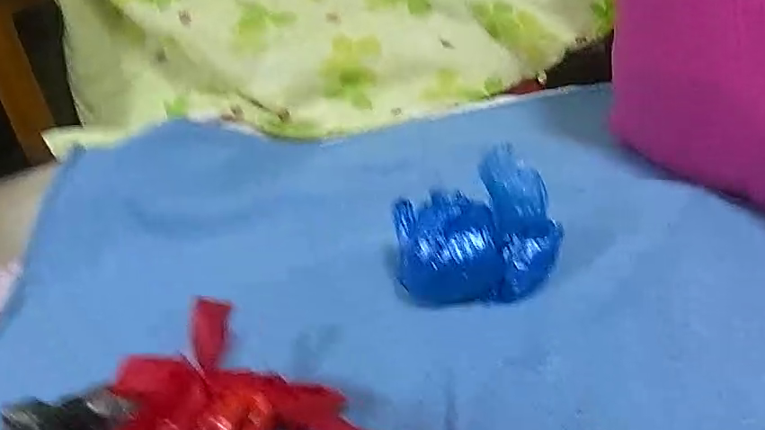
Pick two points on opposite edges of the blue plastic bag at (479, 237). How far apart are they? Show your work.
True size ≈ 10.5 cm
Edge pixels: (400, 282), (546, 201)
Size in pixels = √((546 − 400)² + (282 − 201)²) = 167 px
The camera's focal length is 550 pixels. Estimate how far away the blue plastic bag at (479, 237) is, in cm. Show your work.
Distance = focal length × true size ÷ size in pixels = 550 × 10.5 ÷ 167 = 34.6 cm
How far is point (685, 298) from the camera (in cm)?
29.7
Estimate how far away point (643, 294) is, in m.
0.309
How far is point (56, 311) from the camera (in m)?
0.525
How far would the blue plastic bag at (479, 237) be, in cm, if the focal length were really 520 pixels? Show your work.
Distance = focal length × true size ÷ size in pixels = 520 × 10.5 ÷ 167 = 32.7 cm
